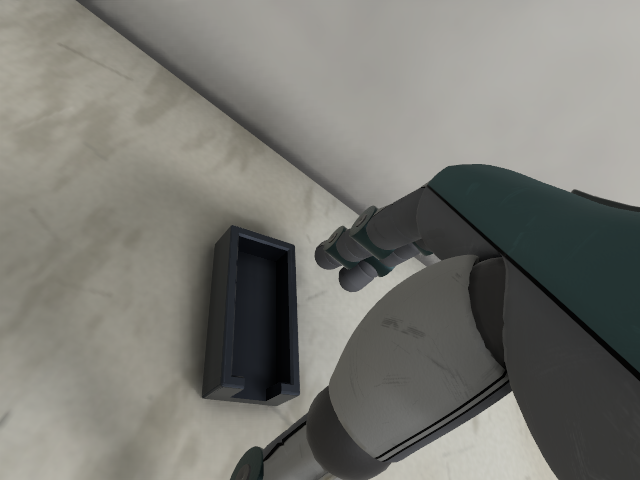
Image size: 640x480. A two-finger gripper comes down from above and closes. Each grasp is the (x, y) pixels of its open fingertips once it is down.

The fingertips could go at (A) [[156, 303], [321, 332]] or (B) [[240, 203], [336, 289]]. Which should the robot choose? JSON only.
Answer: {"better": "A", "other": "slips"}

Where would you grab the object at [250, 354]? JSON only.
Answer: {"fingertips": [[186, 305], [300, 328]]}

